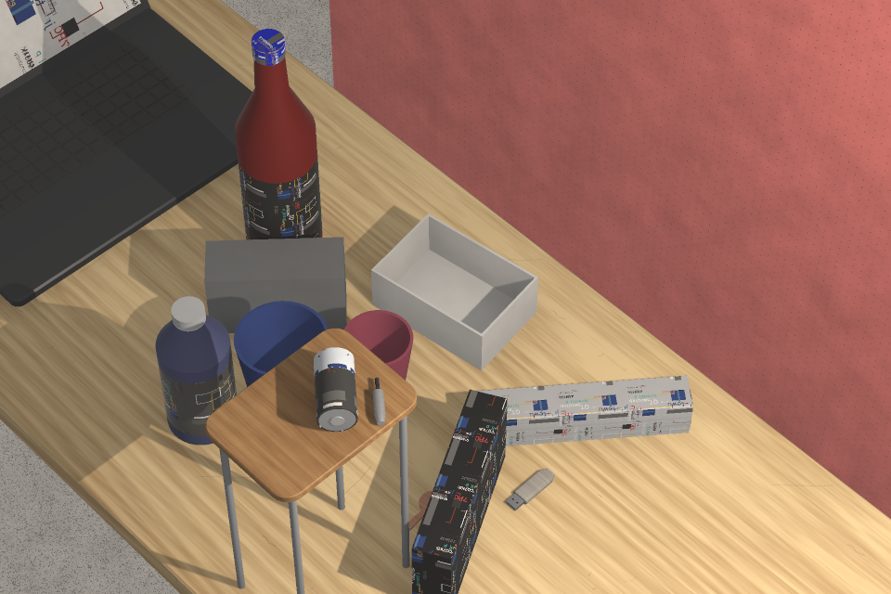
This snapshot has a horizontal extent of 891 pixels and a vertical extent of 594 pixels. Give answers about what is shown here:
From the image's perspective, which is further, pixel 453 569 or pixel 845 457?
pixel 845 457

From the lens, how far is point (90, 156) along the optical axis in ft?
7.579

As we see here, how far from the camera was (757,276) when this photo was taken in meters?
2.462

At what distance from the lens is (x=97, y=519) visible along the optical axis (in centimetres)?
294.5

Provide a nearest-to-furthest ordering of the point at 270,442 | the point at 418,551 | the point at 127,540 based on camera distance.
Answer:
the point at 270,442
the point at 418,551
the point at 127,540

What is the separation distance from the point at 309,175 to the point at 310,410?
0.372 m

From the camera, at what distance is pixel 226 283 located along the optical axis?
2123 millimetres

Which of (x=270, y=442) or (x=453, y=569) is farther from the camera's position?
(x=453, y=569)

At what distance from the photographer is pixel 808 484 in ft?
6.805

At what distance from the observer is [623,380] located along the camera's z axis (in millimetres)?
2093

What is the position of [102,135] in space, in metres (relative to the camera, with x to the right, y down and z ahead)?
(-0.357, -0.168, 2.329)

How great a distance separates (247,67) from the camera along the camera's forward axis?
2.409 metres

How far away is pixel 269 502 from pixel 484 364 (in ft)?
0.832

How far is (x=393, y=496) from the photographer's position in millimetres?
2065

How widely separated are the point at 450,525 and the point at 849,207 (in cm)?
60.0

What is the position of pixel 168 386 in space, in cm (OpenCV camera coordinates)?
(-25.3, 8.2, 204.3)

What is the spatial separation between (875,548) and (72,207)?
866mm
